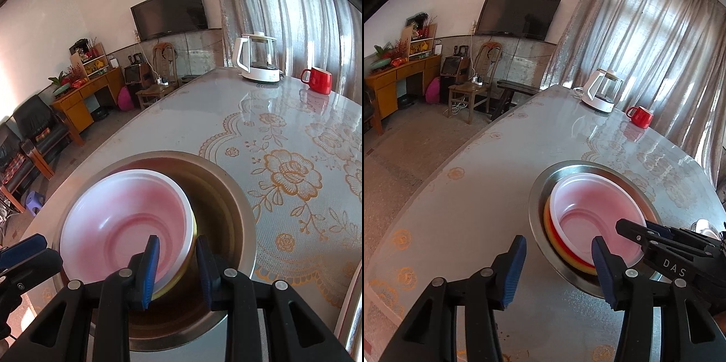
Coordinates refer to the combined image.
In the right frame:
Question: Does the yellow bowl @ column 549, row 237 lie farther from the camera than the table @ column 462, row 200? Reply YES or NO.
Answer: NO.

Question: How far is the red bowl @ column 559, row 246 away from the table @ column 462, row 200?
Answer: 13.7 centimeters.

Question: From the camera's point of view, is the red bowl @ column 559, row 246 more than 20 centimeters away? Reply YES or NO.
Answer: NO.

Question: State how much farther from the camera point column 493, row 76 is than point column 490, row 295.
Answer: 176.5 centimeters.

